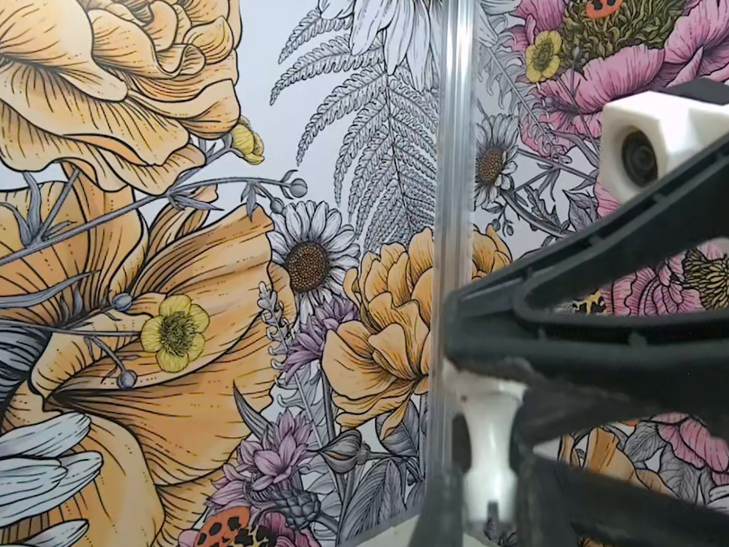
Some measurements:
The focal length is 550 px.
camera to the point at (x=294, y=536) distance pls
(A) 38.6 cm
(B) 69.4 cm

(B) 69.4 cm

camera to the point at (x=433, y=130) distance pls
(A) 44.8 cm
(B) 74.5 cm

(B) 74.5 cm

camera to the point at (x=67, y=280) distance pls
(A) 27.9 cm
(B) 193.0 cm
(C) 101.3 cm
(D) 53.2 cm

(D) 53.2 cm

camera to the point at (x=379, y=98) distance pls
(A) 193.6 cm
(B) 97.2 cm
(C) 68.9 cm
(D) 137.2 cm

(C) 68.9 cm

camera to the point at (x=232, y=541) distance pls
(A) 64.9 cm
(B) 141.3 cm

(A) 64.9 cm

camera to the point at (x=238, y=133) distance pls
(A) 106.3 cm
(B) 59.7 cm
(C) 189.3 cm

(B) 59.7 cm

